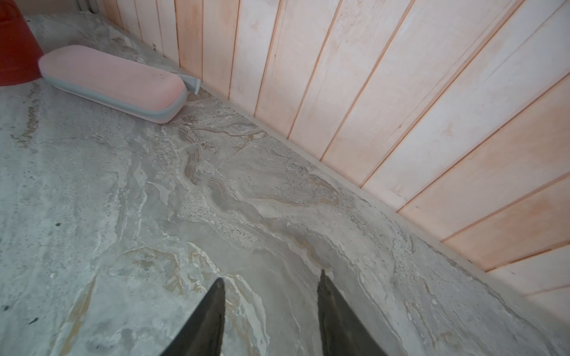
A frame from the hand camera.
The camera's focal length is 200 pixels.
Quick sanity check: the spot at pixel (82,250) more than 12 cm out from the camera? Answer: yes
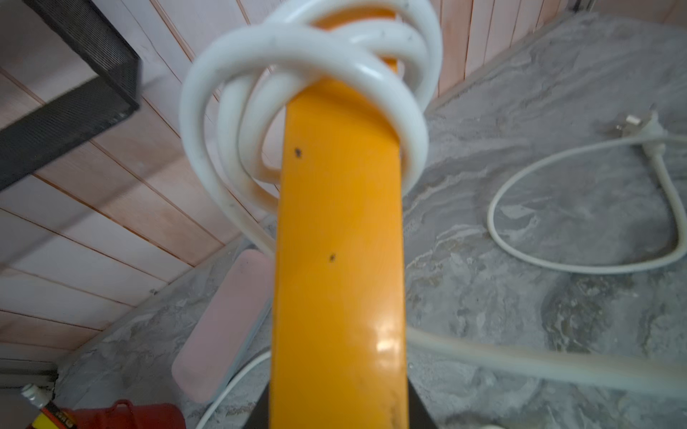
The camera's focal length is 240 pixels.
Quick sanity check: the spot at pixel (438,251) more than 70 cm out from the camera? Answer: no
